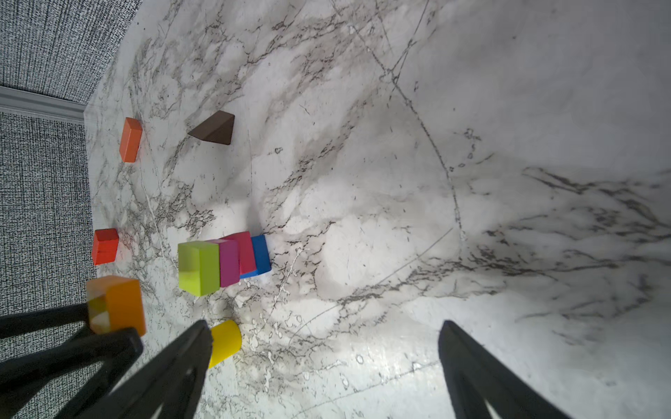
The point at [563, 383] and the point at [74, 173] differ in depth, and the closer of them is the point at [563, 383].
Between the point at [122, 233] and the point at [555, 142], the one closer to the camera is the point at [555, 142].
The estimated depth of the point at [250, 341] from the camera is 8.7 inches.
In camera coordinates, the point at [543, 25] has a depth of 3.9 inches.
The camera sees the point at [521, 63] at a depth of 4.1 inches.
